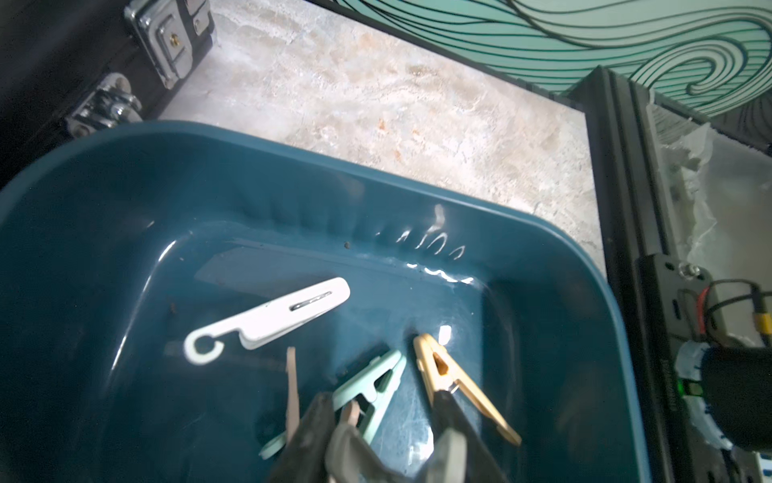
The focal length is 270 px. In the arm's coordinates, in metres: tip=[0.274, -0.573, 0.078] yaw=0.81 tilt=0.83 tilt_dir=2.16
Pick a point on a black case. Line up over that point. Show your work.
Black case: at (65, 41)
Going straight down, the gripper lands at: (359, 383)
Gap right in the picture ≈ -0.133 m
Gap up in the picture ≈ 0.131 m
Picture right, in the arm's axes = (cos(yaw), sin(yaw)) = (cos(0.81), sin(0.81)) = (0.689, 0.724)
Picture up, in the arm's axes = (-sin(yaw), cos(yaw)) = (-0.724, 0.689)
Move = gap right × picture right + gap up × picture up = -0.133 × (0.689, 0.724) + 0.131 × (-0.724, 0.689) = (-0.186, -0.006) m
Goal = tip + move = (0.274, -0.573) + (-0.186, -0.006) = (0.088, -0.579) m
Length of the move = √((-0.186)² + (-0.006)²) = 0.186 m
Lined up before the move (within 0.02 m)? 0.186 ≥ 0.02, so no
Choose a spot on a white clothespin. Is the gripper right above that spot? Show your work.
White clothespin: at (261, 324)
Going straight down, the gripper lands at: (359, 383)
Gap right in the picture ≈ -0.051 m
Gap up in the picture ≈ 0.027 m
Picture right, in the arm's axes = (cos(yaw), sin(yaw)) = (cos(0.81), sin(0.81)) = (0.689, 0.724)
Picture up, in the arm's axes = (-sin(yaw), cos(yaw)) = (-0.724, 0.689)
Move = gap right × picture right + gap up × picture up = -0.051 × (0.689, 0.724) + 0.027 × (-0.724, 0.689) = (-0.055, -0.018) m
Goal = tip + move = (0.274, -0.573) + (-0.055, -0.018) = (0.219, -0.591) m
Length of the move = √((-0.055)² + (-0.018)²) = 0.058 m
Lined up (within 0.02 m)? 0.058 ≥ 0.02, so no
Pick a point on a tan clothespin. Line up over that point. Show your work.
Tan clothespin: at (443, 373)
Going straight down, the gripper lands at: (359, 383)
Gap right in the picture ≈ 0.049 m
Gap up in the picture ≈ 0.004 m
Picture right, in the arm's axes = (cos(yaw), sin(yaw)) = (cos(0.81), sin(0.81)) = (0.689, 0.724)
Picture up, in the arm's axes = (-sin(yaw), cos(yaw)) = (-0.724, 0.689)
Move = gap right × picture right + gap up × picture up = 0.049 × (0.689, 0.724) + 0.004 × (-0.724, 0.689) = (0.031, 0.038) m
Goal = tip + move = (0.274, -0.573) + (0.031, 0.038) = (0.305, -0.535) m
Length of the move = √(0.031² + 0.038²) = 0.049 m
Lined up before the move (within 0.02 m)? 0.049 ≥ 0.02, so no
